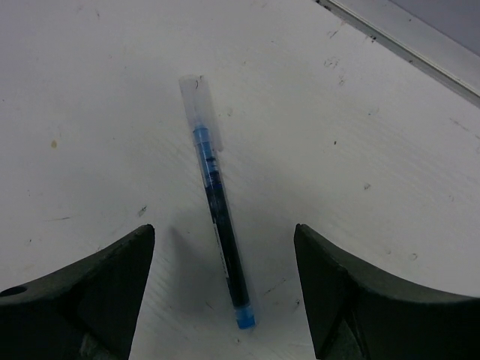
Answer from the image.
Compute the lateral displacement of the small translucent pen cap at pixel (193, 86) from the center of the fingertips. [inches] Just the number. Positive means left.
+0.8
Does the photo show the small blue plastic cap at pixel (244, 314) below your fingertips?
yes
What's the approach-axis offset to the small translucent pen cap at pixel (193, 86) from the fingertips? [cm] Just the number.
7.8
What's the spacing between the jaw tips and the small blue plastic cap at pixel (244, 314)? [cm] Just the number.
4.8
